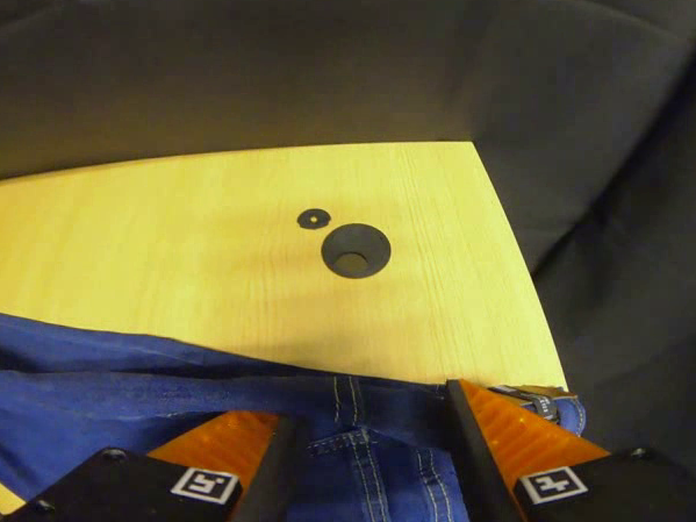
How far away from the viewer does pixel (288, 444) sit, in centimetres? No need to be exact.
11 cm
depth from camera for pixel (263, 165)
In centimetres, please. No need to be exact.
32 cm
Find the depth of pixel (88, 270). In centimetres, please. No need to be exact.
25 cm
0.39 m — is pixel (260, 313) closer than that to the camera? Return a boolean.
True
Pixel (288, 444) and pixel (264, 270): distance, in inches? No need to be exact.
6 in
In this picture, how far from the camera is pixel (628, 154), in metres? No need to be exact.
0.36 m
